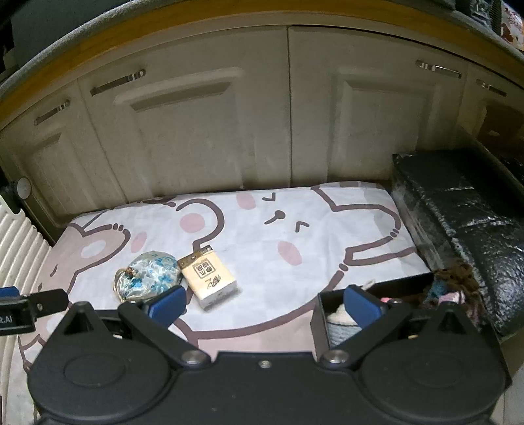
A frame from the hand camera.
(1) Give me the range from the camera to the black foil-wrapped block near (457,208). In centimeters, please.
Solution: 27.5 centimeters from the camera.
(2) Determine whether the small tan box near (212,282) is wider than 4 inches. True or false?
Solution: False
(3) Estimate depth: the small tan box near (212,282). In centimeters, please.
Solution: Maybe 28.8 centimeters.
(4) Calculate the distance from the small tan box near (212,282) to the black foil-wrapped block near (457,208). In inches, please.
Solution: 14.3 inches or so.
